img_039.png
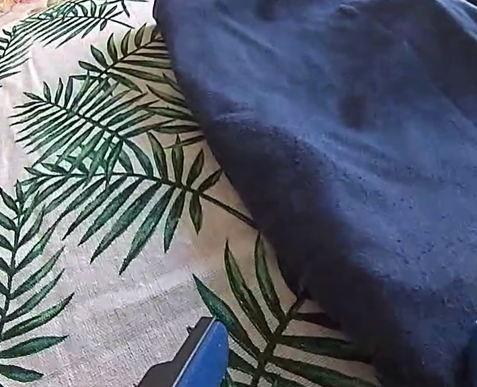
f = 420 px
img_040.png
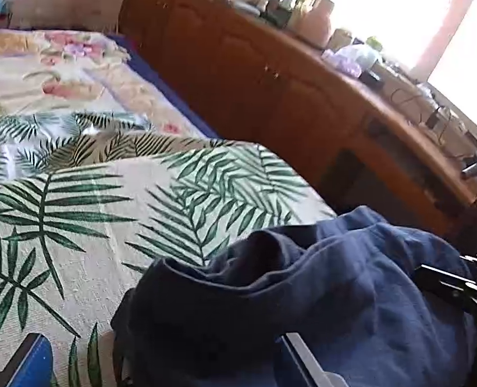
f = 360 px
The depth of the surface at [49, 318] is 14.2 cm.
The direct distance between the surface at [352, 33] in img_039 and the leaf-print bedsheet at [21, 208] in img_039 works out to 21.7 cm.
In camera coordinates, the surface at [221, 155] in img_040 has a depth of 32.1 cm.
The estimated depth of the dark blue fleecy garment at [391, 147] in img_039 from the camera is 18.2 cm.
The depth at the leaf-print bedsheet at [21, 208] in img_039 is 18.3 cm.
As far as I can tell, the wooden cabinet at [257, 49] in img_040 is 137.2 cm from the camera.
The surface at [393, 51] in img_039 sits 23.3 cm from the camera.
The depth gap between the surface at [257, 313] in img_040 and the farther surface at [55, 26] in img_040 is 141.6 cm.
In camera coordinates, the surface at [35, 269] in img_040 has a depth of 15.6 cm.
